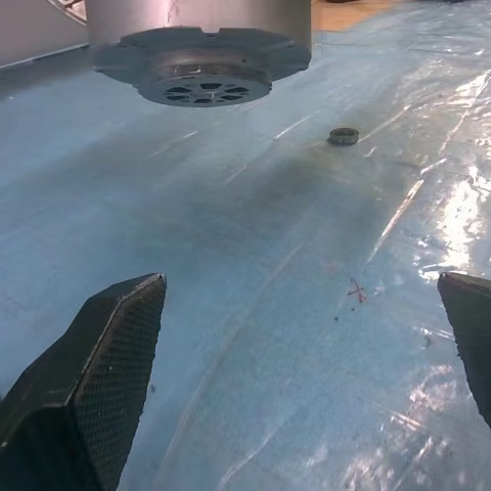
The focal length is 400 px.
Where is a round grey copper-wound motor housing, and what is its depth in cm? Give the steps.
Pixel: (188, 53)
Opposite edges: (92, 53), (310, 53)
Size in the image = 310 - 92 = 218 px
Physical size ~ 8.2 cm
Distance from the camera = focal length * physical size / size in the image = 400 * 8.2 / 218 = 15.0 cm
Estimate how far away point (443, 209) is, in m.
0.206
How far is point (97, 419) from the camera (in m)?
0.065
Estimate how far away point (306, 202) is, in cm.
21.9
